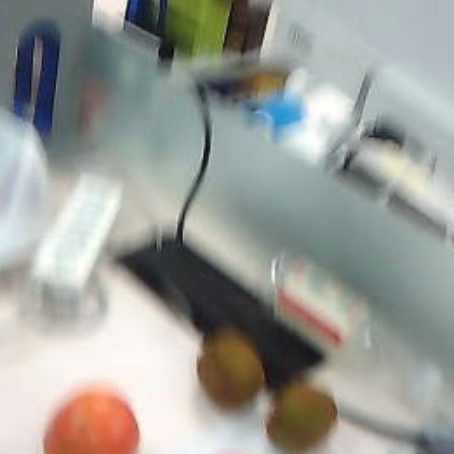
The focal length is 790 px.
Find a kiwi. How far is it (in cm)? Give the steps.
Location: (230, 369)
Edge pixels: (209, 338), (250, 400)
Size in the image = √((250 - 209)² + (400 - 338)²) = 74 px
True size ≈ 7.2 cm
Distance from the camera = focal length · true size / size in the image = 790 · 7.2 / 74 = 76.9 cm
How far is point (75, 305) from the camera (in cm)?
80.8
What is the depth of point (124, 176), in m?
1.077
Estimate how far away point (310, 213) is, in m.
0.873
